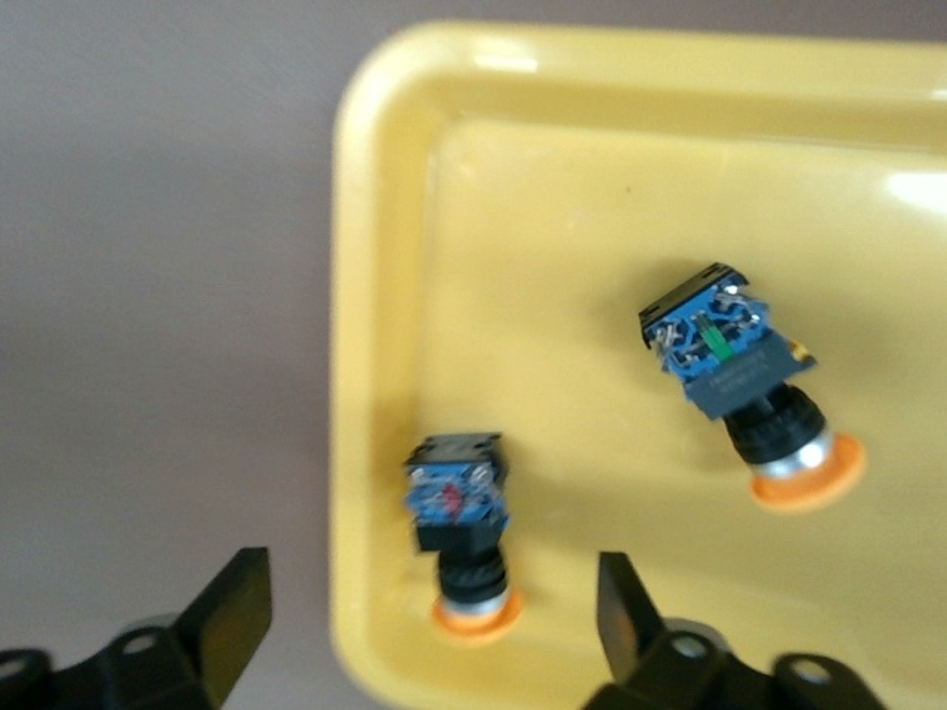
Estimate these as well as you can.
Prompt: Measure how far the yellow tray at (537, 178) is from the gripper's fingertips. [cm] Round it.
Response: 13 centimeters

